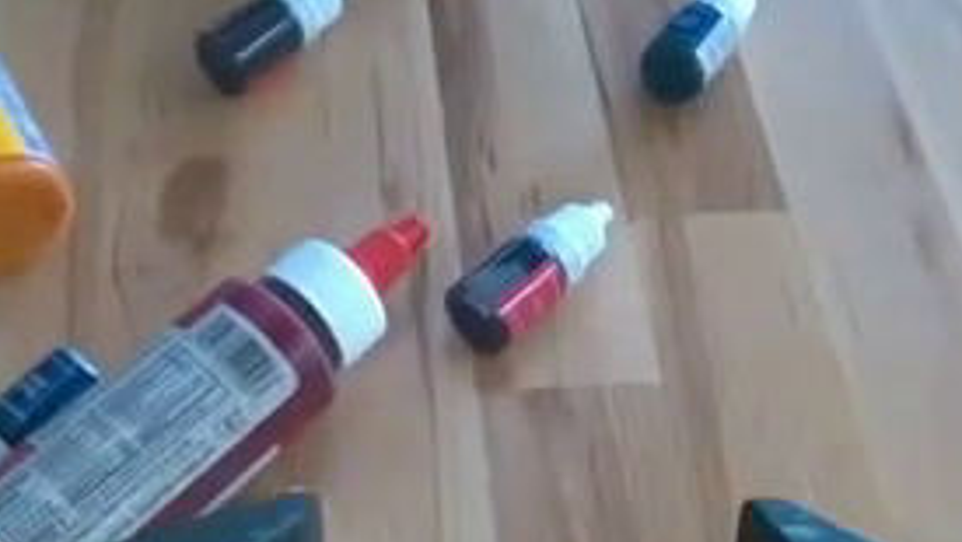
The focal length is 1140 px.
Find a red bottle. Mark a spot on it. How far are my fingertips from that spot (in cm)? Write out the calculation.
Where the fingertips would meet: pixel (549, 538), depth: about 10.9 cm
Red bottle: pixel (180, 431), depth: about 21.7 cm
Forward = object depth - fingertip depth = 21.7 - 10.9 = 10.8 cm
Right of the fingertips: about -6.0 cm
Down from the fingertips: about -0.2 cm
Straight-line distance = sqrt(forward^2 + right^2 + down^2) = sqrt(10.8^2 + (-6.0)^2 + (-0.2)^2) = 12.4 cm
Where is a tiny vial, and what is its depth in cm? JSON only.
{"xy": [505, 295], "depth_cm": 25.9}
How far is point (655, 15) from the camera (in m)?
0.337
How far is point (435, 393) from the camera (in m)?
0.263
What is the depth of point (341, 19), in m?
0.328
